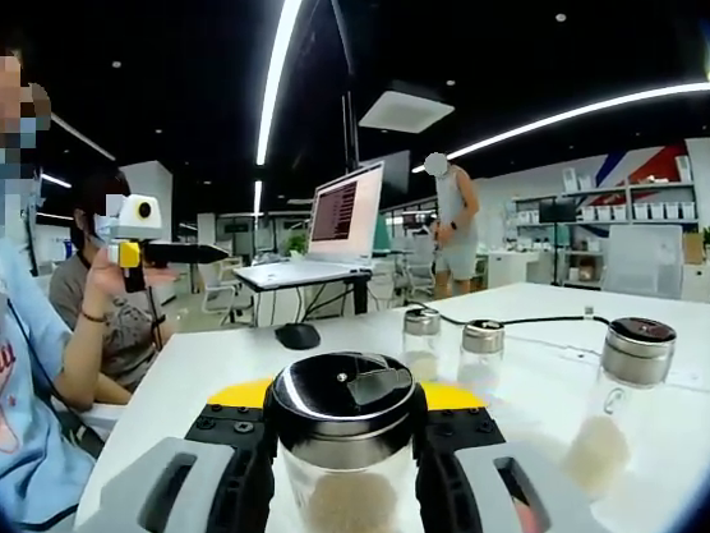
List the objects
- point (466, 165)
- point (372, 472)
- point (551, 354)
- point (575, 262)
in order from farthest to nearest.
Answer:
point (466, 165), point (575, 262), point (551, 354), point (372, 472)

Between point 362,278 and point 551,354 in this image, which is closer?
point 551,354

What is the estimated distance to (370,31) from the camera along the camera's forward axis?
1610mm

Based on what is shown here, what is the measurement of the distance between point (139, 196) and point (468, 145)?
14.909 feet

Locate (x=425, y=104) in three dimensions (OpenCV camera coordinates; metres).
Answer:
(0.848, -1.902, 2.678)

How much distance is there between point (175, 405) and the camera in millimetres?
230

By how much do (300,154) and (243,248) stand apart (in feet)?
15.99

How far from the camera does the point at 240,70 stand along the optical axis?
2.03 m

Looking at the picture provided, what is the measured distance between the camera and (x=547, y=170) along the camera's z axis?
397.8 centimetres

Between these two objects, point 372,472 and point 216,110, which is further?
point 216,110

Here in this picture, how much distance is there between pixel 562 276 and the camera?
3.74m

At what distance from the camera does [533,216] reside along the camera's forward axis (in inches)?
166.45

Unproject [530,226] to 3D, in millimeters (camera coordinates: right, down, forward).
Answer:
(3344, -736, 4298)

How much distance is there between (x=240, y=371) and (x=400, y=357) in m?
0.24

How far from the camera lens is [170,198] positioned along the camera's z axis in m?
4.26

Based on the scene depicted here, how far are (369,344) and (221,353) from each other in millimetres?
260

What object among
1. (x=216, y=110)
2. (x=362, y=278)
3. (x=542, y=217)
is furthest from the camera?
(x=542, y=217)

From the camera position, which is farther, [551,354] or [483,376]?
[551,354]

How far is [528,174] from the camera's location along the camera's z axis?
4.30 metres

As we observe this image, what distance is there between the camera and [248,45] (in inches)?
65.88

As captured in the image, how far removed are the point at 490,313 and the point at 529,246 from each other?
4.79 meters

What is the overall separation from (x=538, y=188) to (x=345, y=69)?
5.27 meters

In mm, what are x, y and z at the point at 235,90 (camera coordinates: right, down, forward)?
(-1340, -1999, 2350)
